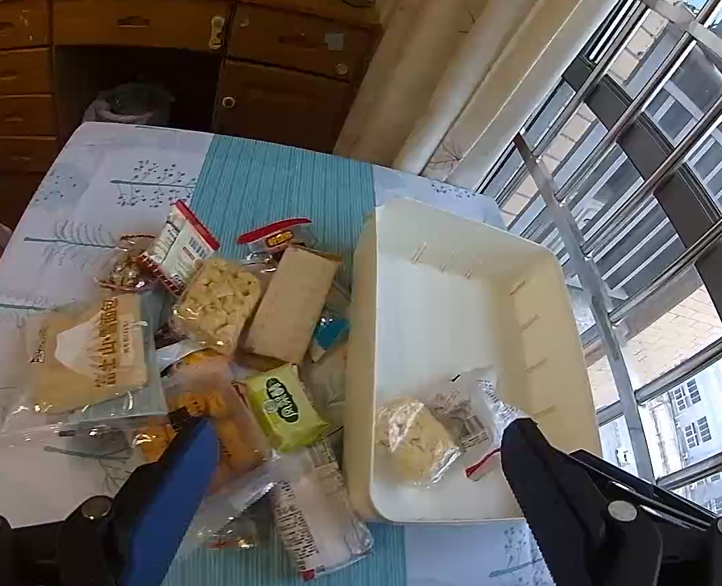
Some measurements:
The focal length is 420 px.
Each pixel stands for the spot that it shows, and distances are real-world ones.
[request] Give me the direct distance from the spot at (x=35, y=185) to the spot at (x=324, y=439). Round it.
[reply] 1.39 meters
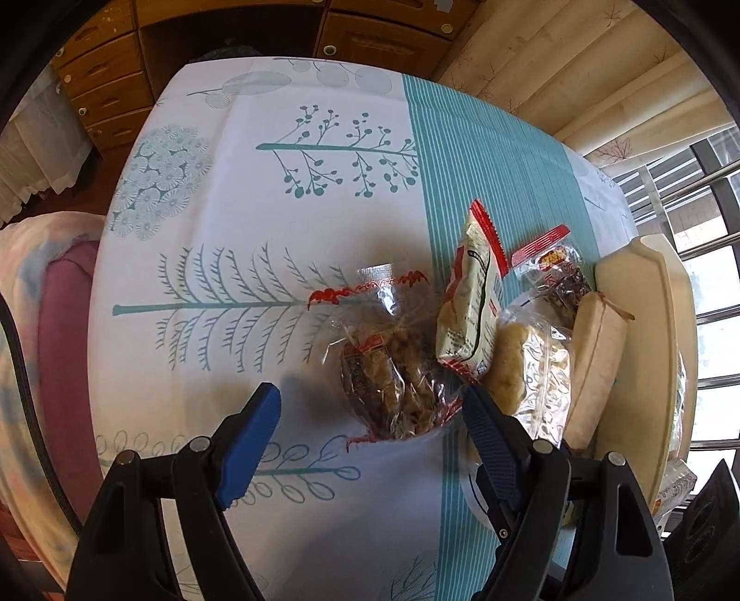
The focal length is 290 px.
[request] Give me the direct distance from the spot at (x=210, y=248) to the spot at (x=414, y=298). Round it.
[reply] 0.11 meters
